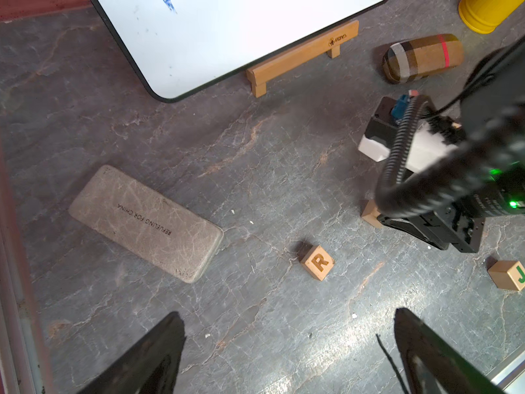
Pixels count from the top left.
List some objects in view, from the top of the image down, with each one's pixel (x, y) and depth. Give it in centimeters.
1. wooden stand: [329, 42]; 33.6 cm
2. whiteboard: [176, 48]; 24.6 cm
3. brown cylindrical object: [404, 61]; 37.9 cm
4. wooden letter cube: [371, 212]; 32.1 cm
5. wooden letter cube: [317, 262]; 28.1 cm

